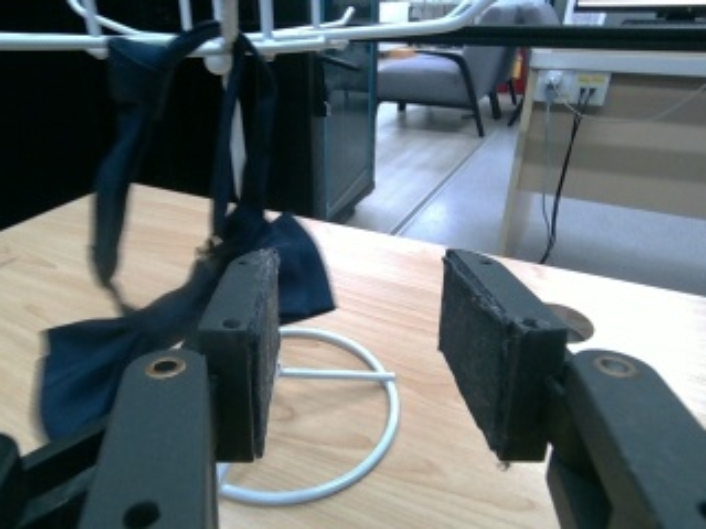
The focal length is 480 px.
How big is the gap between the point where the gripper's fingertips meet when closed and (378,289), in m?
0.286

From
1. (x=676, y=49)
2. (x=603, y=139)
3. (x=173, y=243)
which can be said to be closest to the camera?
(x=173, y=243)

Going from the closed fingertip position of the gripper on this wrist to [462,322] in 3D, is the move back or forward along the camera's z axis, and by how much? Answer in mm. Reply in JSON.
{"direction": "back", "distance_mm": 20}

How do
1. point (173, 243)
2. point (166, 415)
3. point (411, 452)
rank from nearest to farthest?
point (166, 415) → point (411, 452) → point (173, 243)

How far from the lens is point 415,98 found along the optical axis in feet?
10.095

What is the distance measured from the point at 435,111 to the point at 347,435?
3.705m

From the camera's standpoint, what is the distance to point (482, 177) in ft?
8.033

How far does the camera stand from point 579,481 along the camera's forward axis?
0.068 metres

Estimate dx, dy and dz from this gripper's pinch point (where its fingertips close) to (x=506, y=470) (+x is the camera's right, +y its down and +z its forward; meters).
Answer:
(0.077, 0.098, 0.140)

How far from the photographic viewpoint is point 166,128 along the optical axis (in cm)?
138.1

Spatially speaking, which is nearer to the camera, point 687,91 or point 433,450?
point 433,450

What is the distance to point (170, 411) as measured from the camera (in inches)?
2.34

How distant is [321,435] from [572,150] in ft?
4.226

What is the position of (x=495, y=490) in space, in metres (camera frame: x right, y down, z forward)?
(0.071, 0.113, 0.242)

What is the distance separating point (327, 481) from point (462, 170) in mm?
2443

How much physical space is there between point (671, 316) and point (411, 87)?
2912 millimetres

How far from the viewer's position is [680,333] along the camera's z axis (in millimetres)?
353

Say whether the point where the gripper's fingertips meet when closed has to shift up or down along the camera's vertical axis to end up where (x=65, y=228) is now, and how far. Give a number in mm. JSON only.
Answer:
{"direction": "up", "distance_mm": 48}

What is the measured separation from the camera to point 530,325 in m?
0.075

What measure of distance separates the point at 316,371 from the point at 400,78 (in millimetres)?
3010

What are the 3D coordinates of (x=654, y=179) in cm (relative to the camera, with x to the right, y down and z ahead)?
(78.0, -22.1, 128.9)

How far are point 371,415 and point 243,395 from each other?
0.729 feet

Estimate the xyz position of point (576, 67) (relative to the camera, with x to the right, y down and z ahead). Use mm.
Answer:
(558, -494, 1230)

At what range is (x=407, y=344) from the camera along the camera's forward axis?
33.8cm

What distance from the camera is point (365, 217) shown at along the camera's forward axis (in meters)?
2.046

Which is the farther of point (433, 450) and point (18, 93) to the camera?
point (18, 93)
